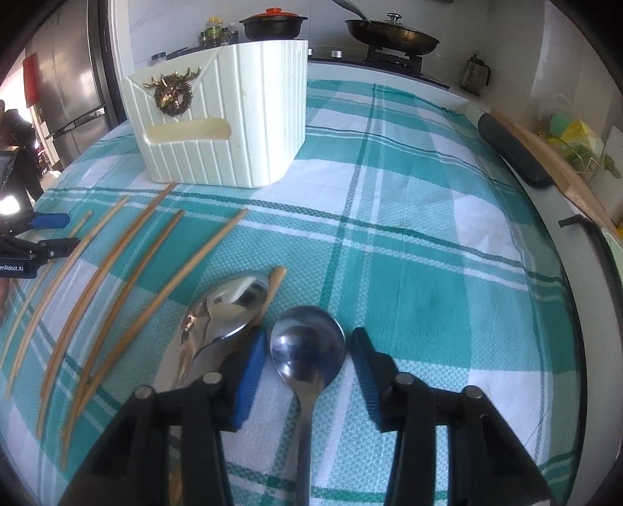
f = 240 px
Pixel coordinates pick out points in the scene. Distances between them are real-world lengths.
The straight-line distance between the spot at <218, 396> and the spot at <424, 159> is 295 mm.
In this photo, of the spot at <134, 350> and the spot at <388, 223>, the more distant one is the spot at <388, 223>.
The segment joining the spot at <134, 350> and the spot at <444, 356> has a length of 185 mm.
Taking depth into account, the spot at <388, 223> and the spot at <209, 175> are 157 mm apart.
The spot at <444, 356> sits 116 mm from the camera.
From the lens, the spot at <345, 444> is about 91 mm away.
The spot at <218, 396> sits 65 mm from the camera.
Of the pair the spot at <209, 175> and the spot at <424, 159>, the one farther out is the spot at <424, 159>.
